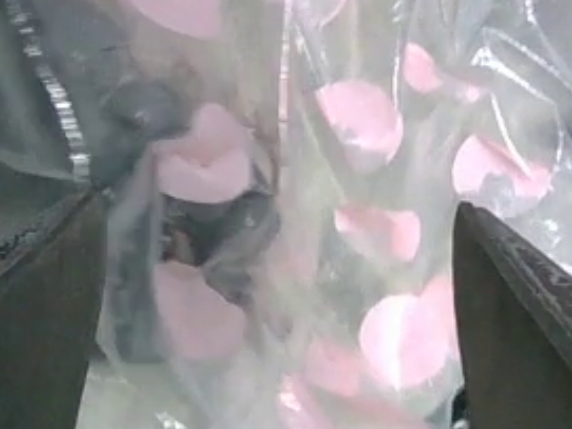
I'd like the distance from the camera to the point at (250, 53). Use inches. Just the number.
7.6
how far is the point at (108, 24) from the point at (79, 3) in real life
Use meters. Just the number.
0.008
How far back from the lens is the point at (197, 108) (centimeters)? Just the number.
19.3
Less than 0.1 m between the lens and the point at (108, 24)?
no
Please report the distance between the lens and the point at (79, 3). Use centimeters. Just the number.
18.9
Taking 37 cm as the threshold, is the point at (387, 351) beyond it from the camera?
no
